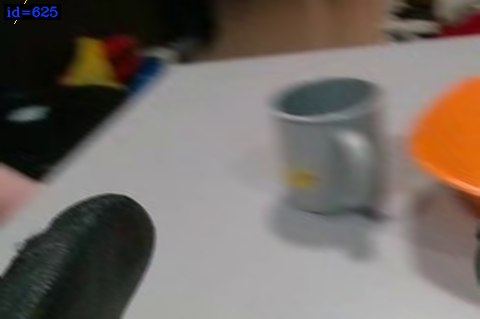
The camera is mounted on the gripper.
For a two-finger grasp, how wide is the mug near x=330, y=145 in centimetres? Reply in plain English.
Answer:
Edge to edge, the mug near x=330, y=145 spans 6.8 centimeters.
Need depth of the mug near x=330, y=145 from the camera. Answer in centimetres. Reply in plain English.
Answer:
From where the picture was taken, the mug near x=330, y=145 is about 36.0 centimeters away.
